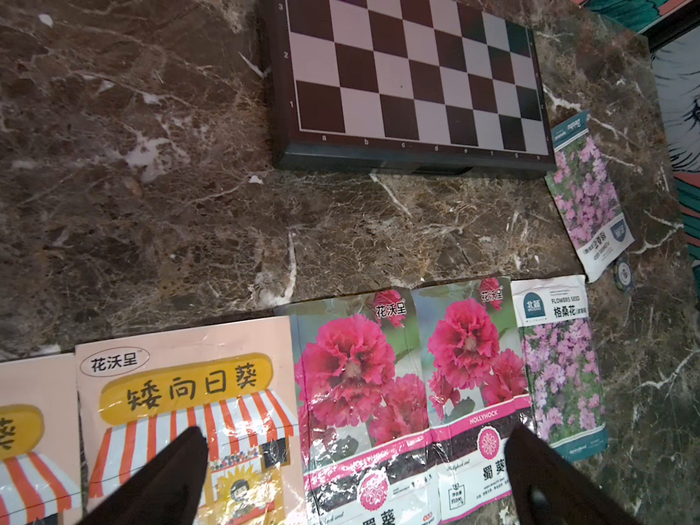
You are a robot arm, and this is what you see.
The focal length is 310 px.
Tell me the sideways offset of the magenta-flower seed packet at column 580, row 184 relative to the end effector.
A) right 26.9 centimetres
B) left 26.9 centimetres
A
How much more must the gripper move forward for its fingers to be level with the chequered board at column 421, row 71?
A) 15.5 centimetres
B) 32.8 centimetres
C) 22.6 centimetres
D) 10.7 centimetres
C
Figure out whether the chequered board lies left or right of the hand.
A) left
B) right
B
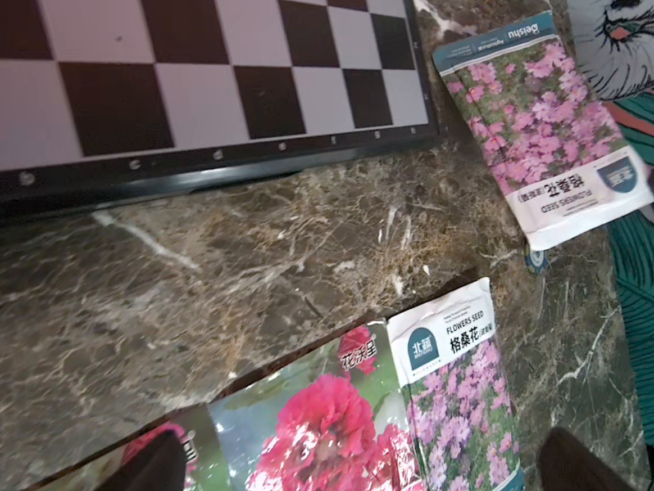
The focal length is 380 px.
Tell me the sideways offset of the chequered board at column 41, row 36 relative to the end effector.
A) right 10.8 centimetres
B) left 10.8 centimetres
B
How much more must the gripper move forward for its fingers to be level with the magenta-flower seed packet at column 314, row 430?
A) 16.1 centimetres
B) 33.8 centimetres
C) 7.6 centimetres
C
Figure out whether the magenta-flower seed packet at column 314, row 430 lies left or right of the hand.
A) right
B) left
B
